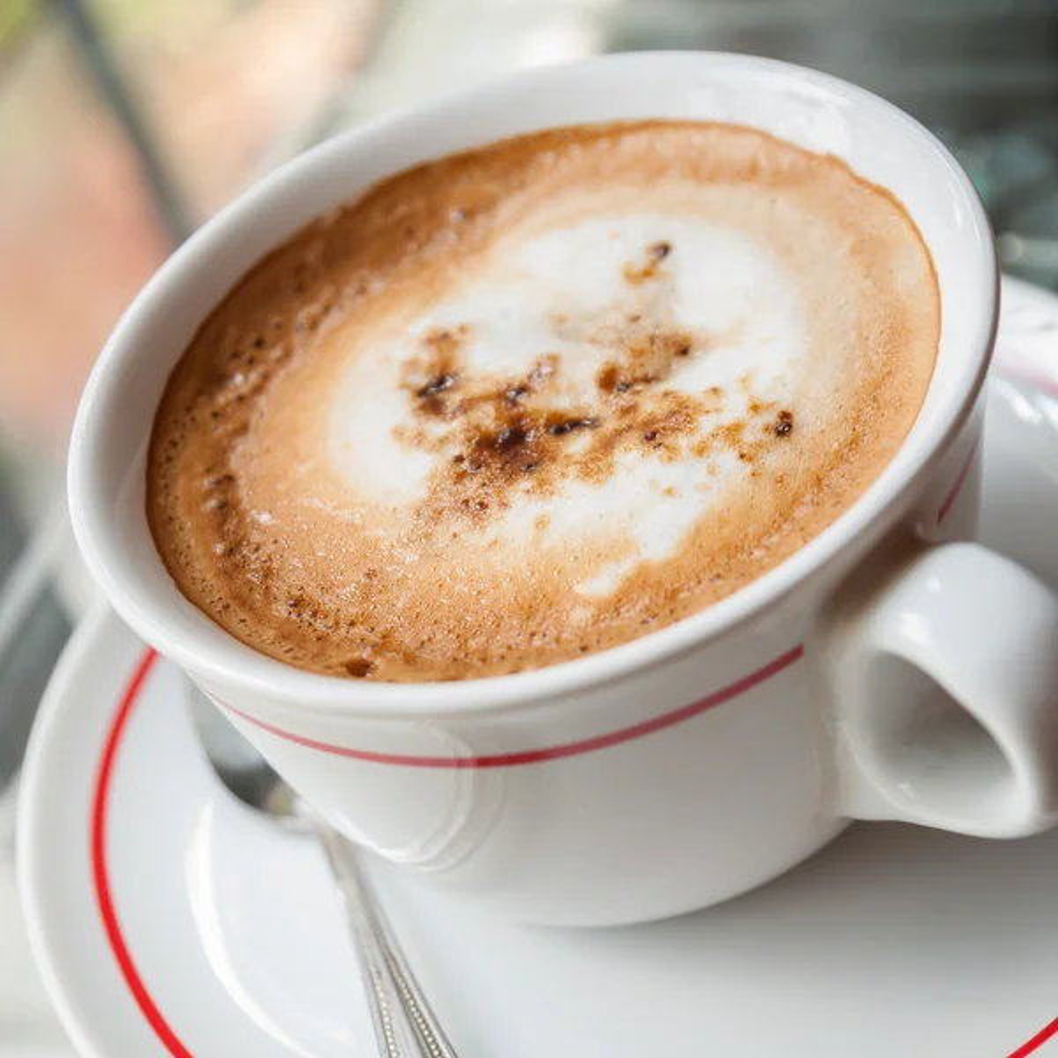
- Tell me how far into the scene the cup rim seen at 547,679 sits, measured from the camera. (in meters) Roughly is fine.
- 0.17 meters
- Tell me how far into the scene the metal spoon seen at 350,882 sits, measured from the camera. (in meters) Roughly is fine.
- 0.21 meters
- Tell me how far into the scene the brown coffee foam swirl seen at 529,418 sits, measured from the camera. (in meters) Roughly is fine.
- 0.20 meters
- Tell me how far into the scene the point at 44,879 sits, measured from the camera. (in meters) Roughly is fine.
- 0.21 meters
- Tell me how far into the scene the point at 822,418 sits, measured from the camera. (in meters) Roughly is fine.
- 0.19 meters
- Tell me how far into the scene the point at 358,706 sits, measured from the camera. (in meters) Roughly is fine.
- 0.17 meters
